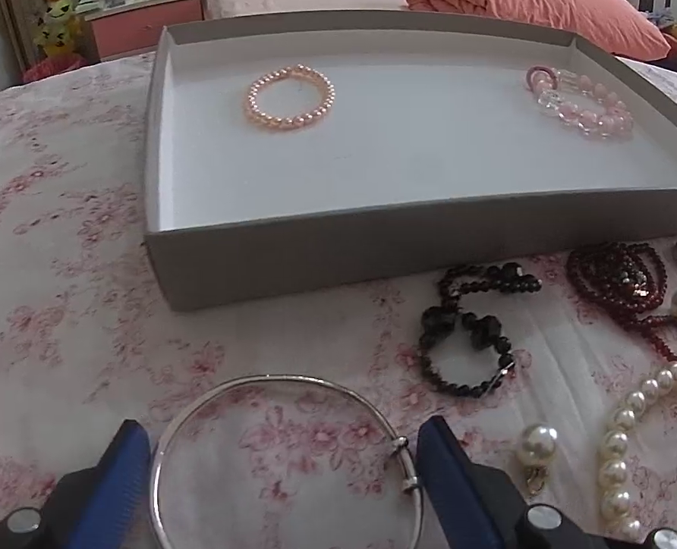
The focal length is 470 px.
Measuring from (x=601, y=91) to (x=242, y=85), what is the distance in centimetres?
25.7

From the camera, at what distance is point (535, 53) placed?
321 mm

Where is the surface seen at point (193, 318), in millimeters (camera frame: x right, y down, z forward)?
(-47, 14, 145)

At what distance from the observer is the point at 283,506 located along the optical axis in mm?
107

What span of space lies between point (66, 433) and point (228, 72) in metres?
0.232

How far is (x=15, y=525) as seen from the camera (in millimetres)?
57

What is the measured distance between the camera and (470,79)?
282 mm

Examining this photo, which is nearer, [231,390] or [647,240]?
[231,390]

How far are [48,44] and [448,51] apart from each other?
6.278 ft

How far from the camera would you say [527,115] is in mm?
257

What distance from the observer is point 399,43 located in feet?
0.978

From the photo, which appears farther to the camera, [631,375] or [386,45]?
[386,45]

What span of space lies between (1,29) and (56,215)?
2.041 metres

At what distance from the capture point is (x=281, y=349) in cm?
14.0

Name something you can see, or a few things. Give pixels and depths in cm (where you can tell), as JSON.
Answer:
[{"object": "chunky pink bead bracelet", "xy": [587, 109]}, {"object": "white pearl bracelet", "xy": [666, 454]}, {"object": "black bead bracelet", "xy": [469, 340]}, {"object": "small pink pearl bracelet", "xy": [291, 95]}, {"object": "grey tray", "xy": [439, 230], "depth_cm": 14.6}, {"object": "orange quilt", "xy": [537, 3], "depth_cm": 97.6}]

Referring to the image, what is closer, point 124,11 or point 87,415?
point 87,415

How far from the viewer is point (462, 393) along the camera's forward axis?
0.132 m

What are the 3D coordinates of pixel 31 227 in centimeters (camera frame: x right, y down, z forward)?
(-13.3, -2.3, 17.2)
